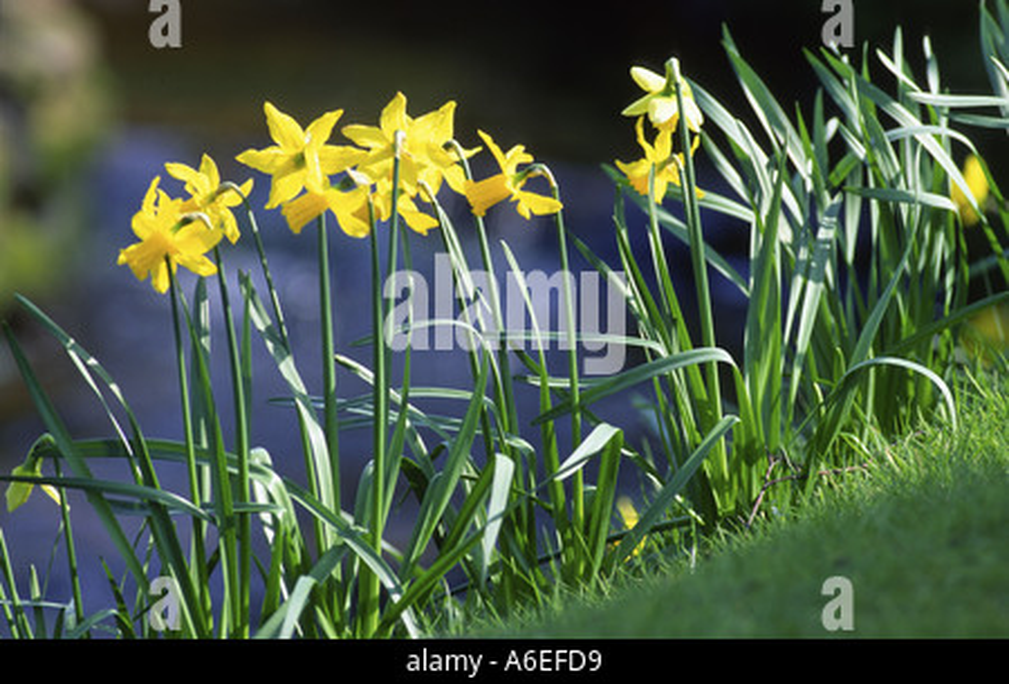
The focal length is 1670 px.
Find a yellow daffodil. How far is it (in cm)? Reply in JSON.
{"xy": [411, 146], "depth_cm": 103.6}
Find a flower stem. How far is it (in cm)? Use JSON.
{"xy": [328, 368], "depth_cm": 97.6}
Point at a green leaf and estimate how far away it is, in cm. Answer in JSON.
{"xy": [640, 377], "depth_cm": 102.1}
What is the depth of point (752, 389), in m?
1.12
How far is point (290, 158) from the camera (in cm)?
100.0
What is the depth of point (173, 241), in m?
0.98
